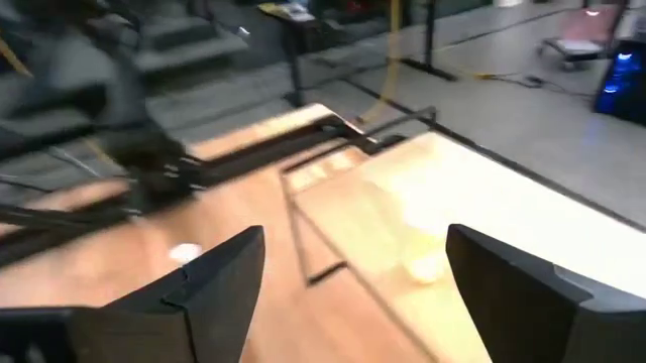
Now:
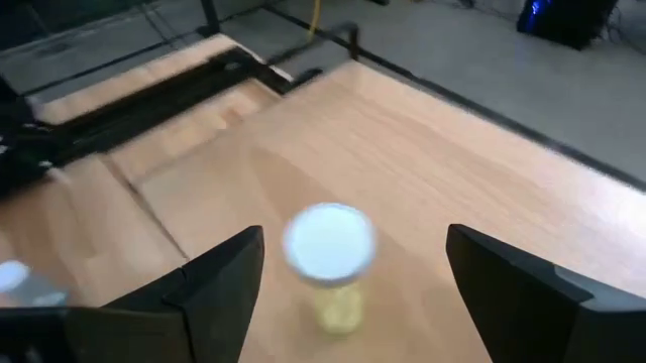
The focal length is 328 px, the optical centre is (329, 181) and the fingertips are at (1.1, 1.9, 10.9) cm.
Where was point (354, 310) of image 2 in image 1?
[434, 267]
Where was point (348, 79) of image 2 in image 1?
[427, 143]
